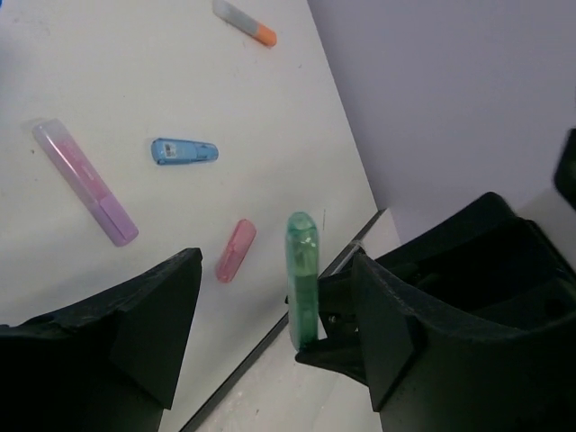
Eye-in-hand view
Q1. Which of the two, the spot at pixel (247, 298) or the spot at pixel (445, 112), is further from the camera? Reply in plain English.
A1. I think the spot at pixel (445, 112).

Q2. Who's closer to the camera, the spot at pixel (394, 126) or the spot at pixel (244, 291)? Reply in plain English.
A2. The nearer one is the spot at pixel (244, 291).

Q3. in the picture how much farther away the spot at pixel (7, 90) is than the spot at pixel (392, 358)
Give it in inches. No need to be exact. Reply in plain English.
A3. About 7 in.

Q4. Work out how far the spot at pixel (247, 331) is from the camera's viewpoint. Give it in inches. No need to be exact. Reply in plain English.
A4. The depth is 17 in.

